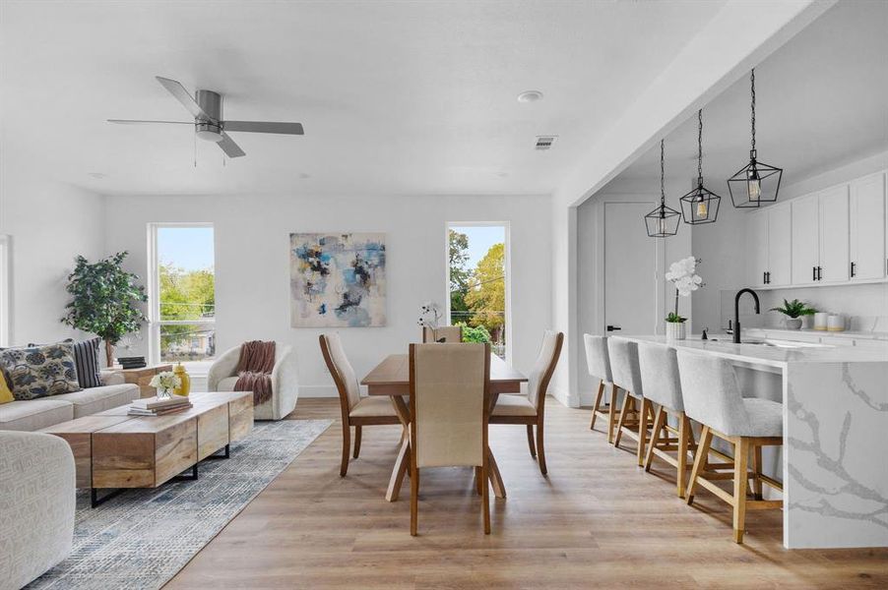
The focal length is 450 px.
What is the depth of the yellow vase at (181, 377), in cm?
337.7
